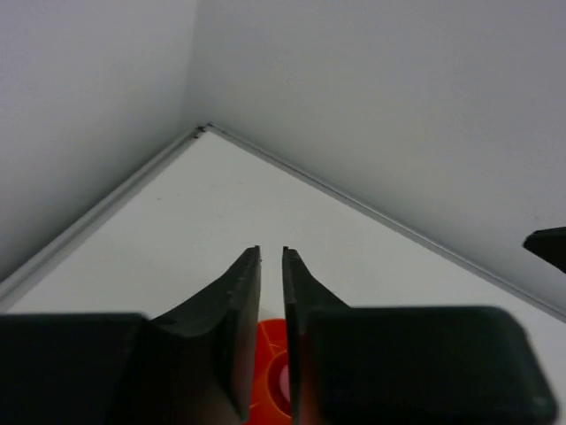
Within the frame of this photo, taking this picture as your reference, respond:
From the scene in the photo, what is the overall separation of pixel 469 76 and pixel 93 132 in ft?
2.045

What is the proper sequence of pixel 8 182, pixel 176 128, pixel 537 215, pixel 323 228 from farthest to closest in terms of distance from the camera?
pixel 176 128 > pixel 537 215 > pixel 323 228 > pixel 8 182

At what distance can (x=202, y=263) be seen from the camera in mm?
499

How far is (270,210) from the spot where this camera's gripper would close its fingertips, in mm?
472

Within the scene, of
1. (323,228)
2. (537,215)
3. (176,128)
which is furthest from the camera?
(176,128)

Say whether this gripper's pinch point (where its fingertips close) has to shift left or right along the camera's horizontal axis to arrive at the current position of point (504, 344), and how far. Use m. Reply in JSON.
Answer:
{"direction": "right", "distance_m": 0.027}

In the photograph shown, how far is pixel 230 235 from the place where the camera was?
1.803ft

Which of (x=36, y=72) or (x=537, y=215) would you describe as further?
(x=537, y=215)

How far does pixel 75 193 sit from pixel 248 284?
570mm

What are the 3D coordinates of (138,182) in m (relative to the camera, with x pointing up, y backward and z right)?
(0.052, -0.589, -0.252)

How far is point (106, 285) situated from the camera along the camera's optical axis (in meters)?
0.431

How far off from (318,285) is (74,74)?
1.622 ft

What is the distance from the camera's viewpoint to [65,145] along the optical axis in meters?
0.492

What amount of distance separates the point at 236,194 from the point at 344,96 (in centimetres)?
28.4

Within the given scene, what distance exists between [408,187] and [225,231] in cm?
41.3

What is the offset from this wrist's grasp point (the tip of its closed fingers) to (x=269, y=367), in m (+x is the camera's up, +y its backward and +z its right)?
(-0.122, -0.168, -0.009)

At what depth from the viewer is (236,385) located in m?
0.079

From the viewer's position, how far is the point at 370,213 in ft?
2.412

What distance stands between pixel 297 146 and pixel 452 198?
34.7cm

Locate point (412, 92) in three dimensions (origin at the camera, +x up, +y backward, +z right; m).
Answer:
(0.220, -0.628, 0.230)

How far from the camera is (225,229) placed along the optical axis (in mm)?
554

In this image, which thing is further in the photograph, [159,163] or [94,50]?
[159,163]

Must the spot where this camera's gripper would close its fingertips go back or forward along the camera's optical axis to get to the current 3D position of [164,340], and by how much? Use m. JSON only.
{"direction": "back", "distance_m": 0.108}

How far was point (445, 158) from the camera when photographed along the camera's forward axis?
2.229 ft

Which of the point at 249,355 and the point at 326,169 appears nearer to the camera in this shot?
the point at 249,355

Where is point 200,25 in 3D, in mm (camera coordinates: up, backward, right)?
(372, -680, -170)

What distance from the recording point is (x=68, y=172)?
0.523m
